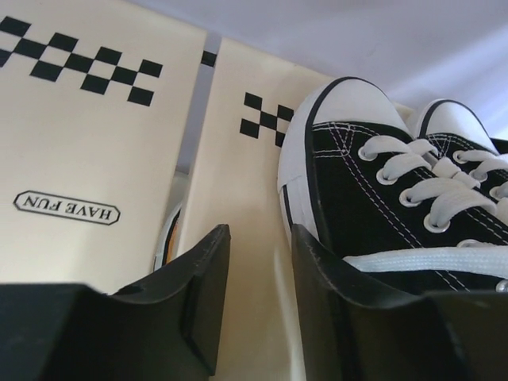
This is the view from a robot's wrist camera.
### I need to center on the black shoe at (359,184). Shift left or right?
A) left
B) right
B) right

